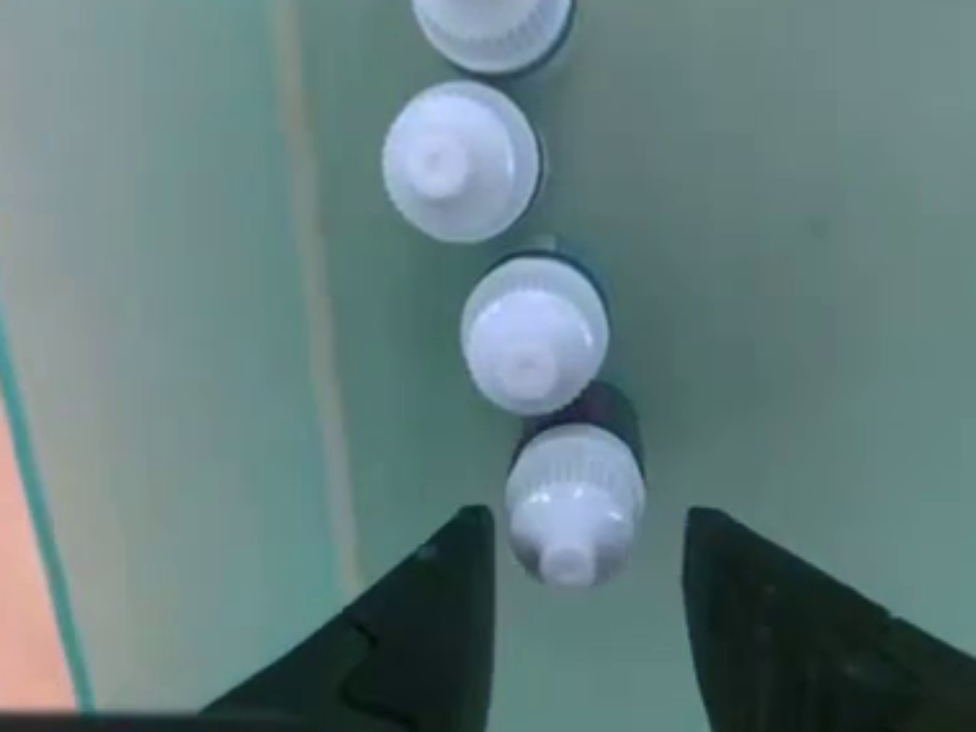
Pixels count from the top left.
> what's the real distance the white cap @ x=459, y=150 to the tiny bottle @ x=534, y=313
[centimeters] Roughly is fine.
2 cm.
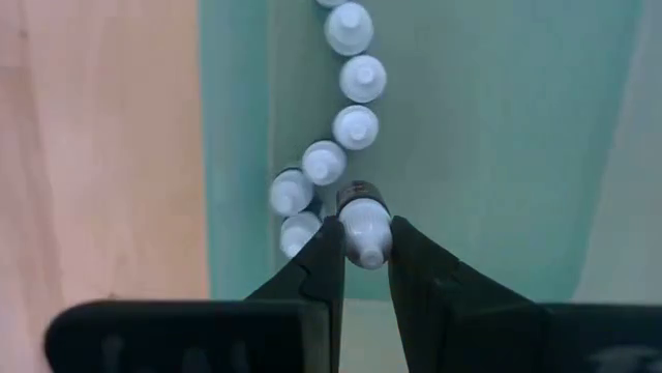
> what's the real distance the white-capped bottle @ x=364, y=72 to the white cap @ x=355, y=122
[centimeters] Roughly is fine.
2 cm.
